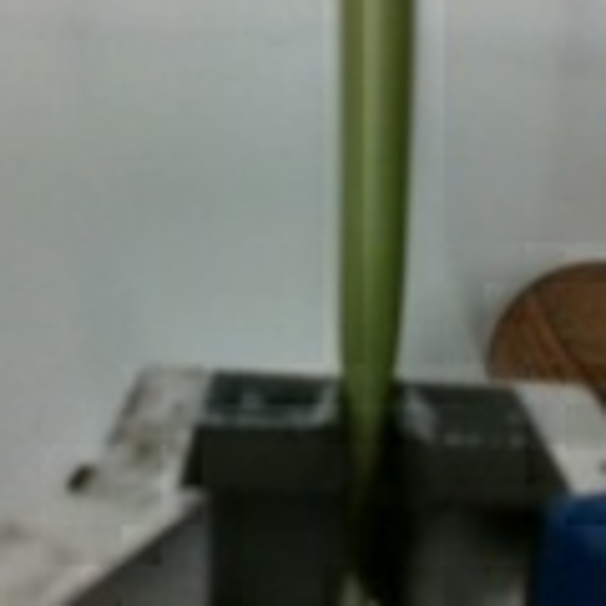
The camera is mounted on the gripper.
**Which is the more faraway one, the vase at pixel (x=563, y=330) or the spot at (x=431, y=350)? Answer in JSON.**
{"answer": "spot at (x=431, y=350)"}

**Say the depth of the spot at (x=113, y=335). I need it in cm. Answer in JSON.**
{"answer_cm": 34.0}

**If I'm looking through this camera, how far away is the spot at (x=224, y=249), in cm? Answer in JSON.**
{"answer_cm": 32.4}

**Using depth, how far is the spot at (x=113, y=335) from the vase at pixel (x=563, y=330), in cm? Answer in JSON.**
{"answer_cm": 19.0}

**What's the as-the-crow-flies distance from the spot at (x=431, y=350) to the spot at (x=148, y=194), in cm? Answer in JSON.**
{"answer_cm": 13.8}

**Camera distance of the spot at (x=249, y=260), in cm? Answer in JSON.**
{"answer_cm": 32.5}

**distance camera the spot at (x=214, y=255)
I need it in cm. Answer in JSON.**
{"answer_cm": 32.5}

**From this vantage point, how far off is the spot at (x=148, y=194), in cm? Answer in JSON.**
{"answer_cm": 31.6}

